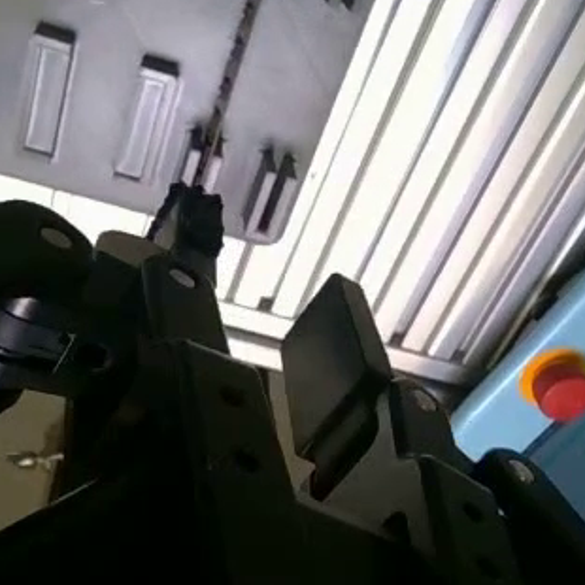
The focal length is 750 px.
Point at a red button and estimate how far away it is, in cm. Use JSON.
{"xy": [565, 393], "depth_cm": 37.4}
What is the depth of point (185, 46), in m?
0.328
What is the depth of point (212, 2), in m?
0.319
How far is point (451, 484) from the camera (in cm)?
9.3
